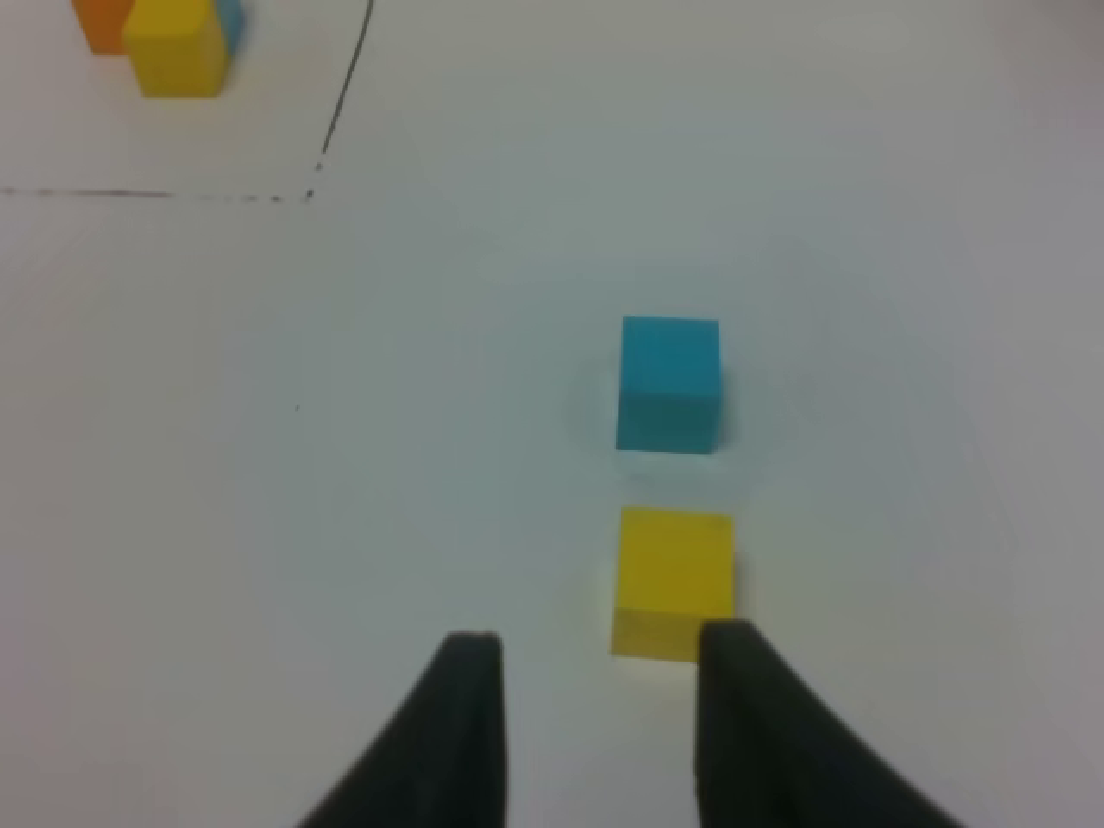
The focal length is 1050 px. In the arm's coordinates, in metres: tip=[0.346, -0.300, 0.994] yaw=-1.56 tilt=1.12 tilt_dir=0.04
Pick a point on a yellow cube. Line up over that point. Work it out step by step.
Yellow cube: pixel (675, 578)
Spot straight below the gripper: below the image
Gap right in the image ~ 0.032 m
Gap up in the image ~ 0.134 m
Image right, in the arm's axes = (cos(yaw), sin(yaw)) = (cos(-1.56), sin(-1.56)) = (0.011, -1.000)
Image up, in the arm's axes = (-sin(yaw), cos(yaw)) = (1.000, 0.011)
Move = gap right * image right + gap up * image up = 0.032 * (0.011, -1.000) + 0.134 * (1.000, 0.011) = (0.134, -0.031) m
Goal = tip + move = (0.346, -0.300) + (0.134, -0.031) = (0.480, -0.331) m
Length of the move = sqrt(0.134**2 + (-0.031)**2) = 0.138 m
Already lined up (within 0.02 m)? 0.138 >= 0.02, so no
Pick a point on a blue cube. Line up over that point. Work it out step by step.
Blue cube: pixel (671, 383)
Spot straight below the gripper: below the image
Gap right in the image ~ 0.039 m
Gap up in the image ~ 0.217 m
Image right, in the arm's axes = (cos(yaw), sin(yaw)) = (cos(-1.56), sin(-1.56)) = (0.011, -1.000)
Image up, in the arm's axes = (-sin(yaw), cos(yaw)) = (1.000, 0.011)
Move = gap right * image right + gap up * image up = 0.039 * (0.011, -1.000) + 0.217 * (1.000, 0.011) = (0.217, -0.037) m
Goal = tip + move = (0.346, -0.300) + (0.217, -0.037) = (0.563, -0.337) m
Length of the move = sqrt(0.217**2 + (-0.037)**2) = 0.220 m
Already lined up (within 0.02 m)? 0.220 >= 0.02, so no
